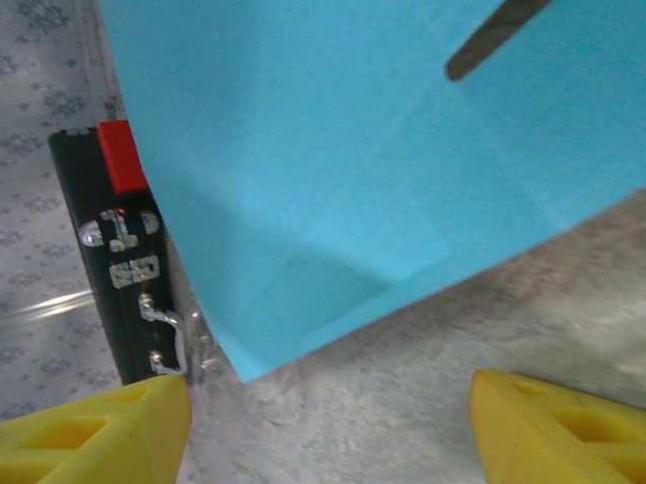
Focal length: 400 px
**What's the spatial distance between the spot at pixel (540,368) and the spot at pixel (591,444)? Measure in centimeters. Format: JSON**
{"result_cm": 2}

**Tell me whether the spot at pixel (331,369) is closer to the camera than the spot at pixel (591,444). Format: JSON**
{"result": false}

**Distance of the spot at pixel (530,263) from the lens? Measure in centimeters. Format: JSON**
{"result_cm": 8}

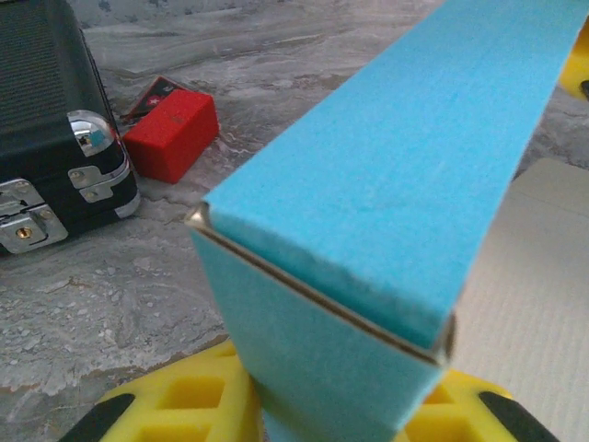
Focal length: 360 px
**What's the spatial distance between the spot at pixel (38,327) and the spot at pixel (30,211)? Measure in centimeters. Format: JSON**
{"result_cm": 5}

**Tell me whether the spot at pixel (61,40) is closer to the camera than the spot at pixel (534,308). Format: JSON**
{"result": false}

**Distance of the spot at pixel (37,148) from the lens? Measure in centimeters. Format: JSON**
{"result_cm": 16}

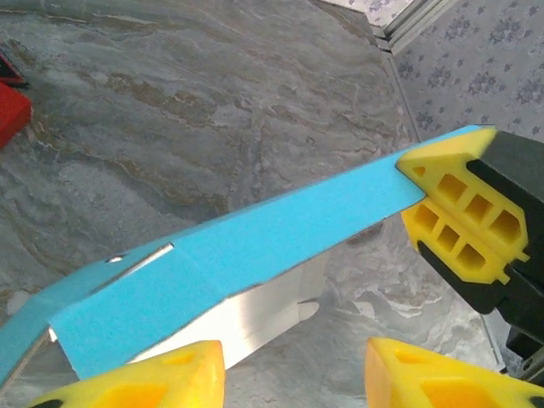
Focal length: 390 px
**What's the spatial distance between the spot at pixel (431,340) and the spot at pixel (448,11)? Measure in centimeters. Format: JSON**
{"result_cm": 59}

**Tell me whether the spot at pixel (431,340) is closer to the camera than the spot at pixel (89,24). Format: JSON**
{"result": false}

**Distance of the spot at pixel (403,288) from the lens? Measure in centimeters. Format: JSON**
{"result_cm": 53}

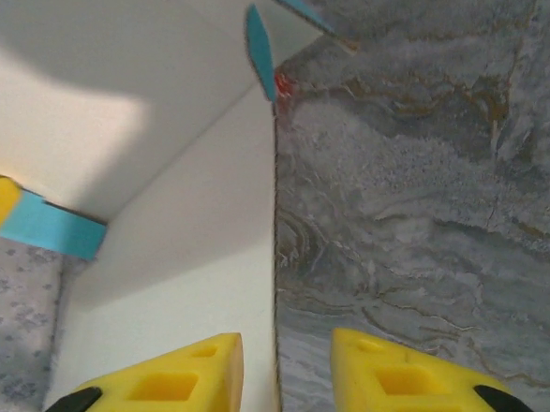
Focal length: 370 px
**What's the spatial distance between the spot at pixel (315,193) and the spot at pixel (475,179)? Measure in centimeters. Format: JSON**
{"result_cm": 12}

**Tell me whether the spot at pixel (315,193) is closer to the camera than the spot at pixel (434,290). Format: JSON**
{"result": false}

**Distance of the spot at pixel (108,236) from the lens? Measure in centimeters. Format: JSON**
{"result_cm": 26}

